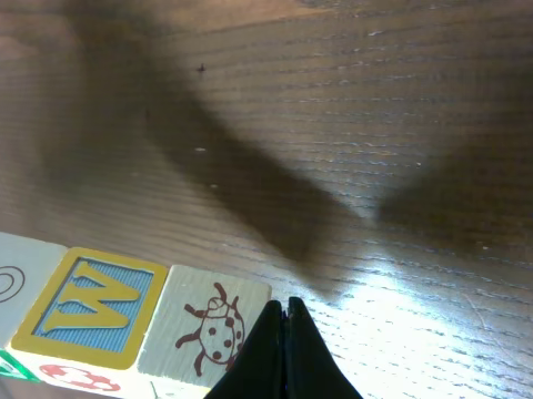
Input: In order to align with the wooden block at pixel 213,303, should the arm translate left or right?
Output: Left.
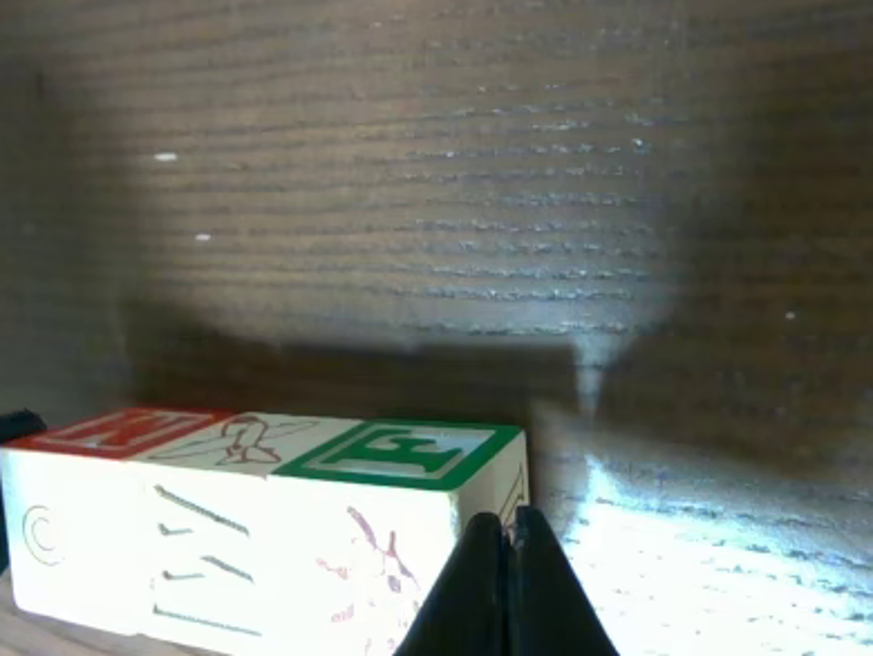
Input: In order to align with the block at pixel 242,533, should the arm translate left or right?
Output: Left.
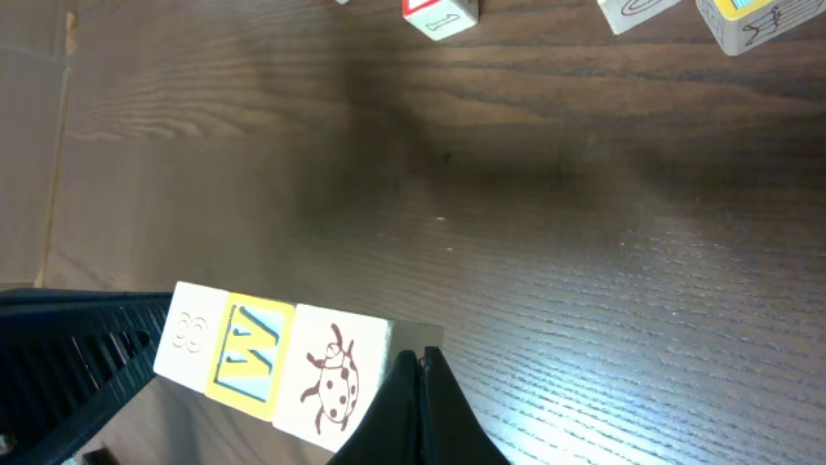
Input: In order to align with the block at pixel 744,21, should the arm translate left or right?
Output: Right.
